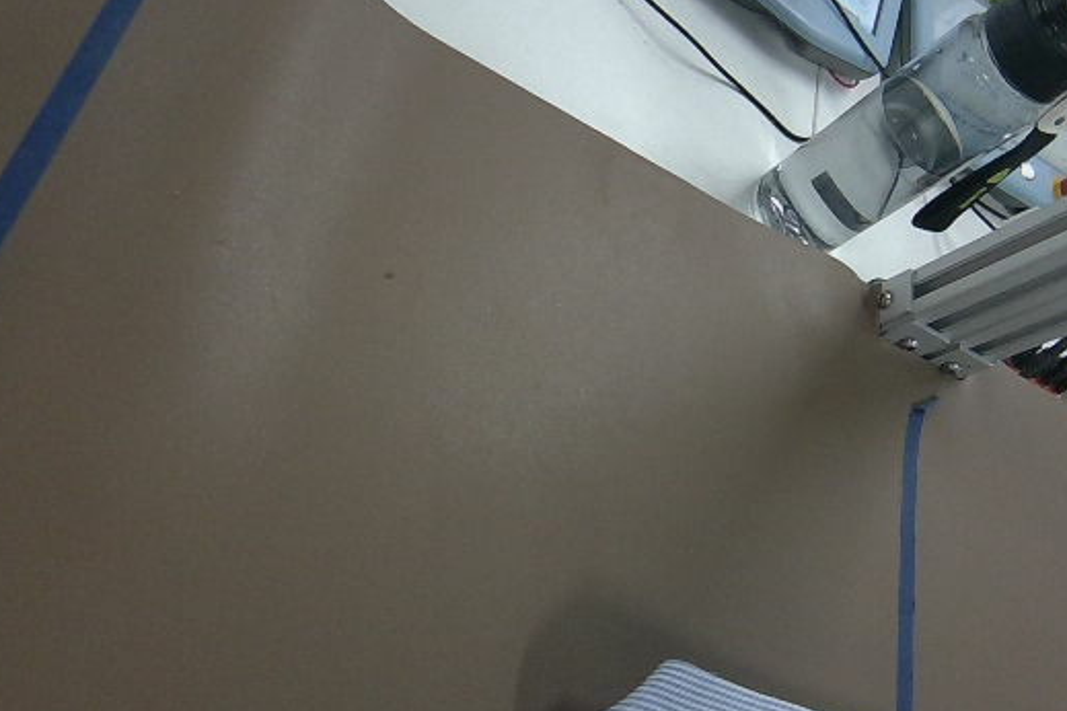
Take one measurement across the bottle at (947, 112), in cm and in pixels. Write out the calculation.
Real size ≈ 6.5 cm
Endpoints: (910, 62), (979, 155)
Size in the image = √((979 - 910)² + (155 - 62)²) = 116 px
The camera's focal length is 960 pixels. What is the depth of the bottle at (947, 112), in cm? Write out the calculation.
Distance from the camera = focal length × real size / size in the image = 960 × 6.5 / 116 = 53.8 cm
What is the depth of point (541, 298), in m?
0.393
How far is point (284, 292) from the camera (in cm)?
33.4
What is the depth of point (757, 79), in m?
0.692
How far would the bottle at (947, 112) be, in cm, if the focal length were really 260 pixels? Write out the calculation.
Distance from the camera = focal length × real size / size in the image = 260 × 6.5 / 116 = 14.6 cm
